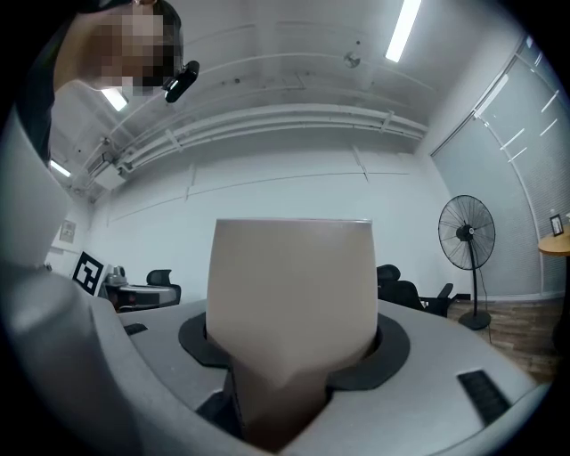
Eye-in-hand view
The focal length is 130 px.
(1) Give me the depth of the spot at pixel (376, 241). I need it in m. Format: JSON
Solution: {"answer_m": 1.39}
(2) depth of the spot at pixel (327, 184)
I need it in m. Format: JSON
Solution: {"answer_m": 1.60}
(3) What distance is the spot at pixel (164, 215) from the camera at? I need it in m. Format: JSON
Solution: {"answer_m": 1.50}
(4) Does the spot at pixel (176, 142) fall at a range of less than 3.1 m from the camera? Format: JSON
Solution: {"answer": true}
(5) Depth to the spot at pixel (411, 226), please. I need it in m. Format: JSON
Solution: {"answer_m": 1.43}
